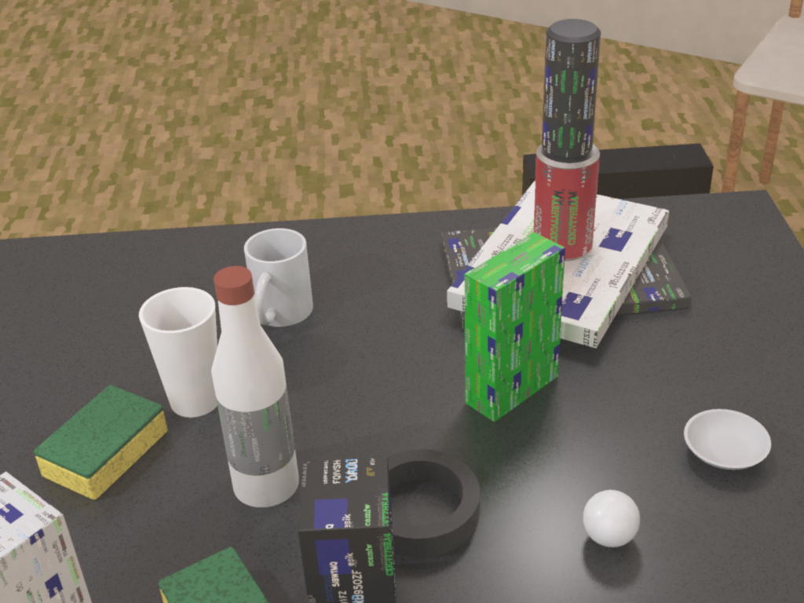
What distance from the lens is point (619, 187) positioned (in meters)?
2.617

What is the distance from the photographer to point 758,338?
1.143 m

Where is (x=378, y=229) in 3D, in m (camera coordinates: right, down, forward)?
(-0.028, -0.087, 1.338)

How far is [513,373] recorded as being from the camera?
1.044 meters

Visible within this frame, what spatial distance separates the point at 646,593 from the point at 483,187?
2.136m

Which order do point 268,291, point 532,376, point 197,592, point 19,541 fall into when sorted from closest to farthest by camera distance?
point 19,541 < point 197,592 < point 532,376 < point 268,291

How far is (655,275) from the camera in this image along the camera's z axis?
47.88 inches

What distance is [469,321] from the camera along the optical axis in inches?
39.97

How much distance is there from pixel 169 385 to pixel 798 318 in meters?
0.655

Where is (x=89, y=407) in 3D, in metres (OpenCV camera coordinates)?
(-0.297, 0.101, 1.048)

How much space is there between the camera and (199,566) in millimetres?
892

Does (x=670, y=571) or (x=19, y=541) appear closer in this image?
(x=19, y=541)

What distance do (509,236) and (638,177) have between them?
1.442m

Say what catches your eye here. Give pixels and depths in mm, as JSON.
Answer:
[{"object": "mug", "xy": [279, 278], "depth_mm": 1154}, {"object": "sponge", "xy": [101, 441], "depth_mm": 1010}]

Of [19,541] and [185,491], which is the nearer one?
[19,541]

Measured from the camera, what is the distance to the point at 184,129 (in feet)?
10.793

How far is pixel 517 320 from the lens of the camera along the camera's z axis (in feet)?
3.314

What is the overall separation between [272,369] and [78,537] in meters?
0.238
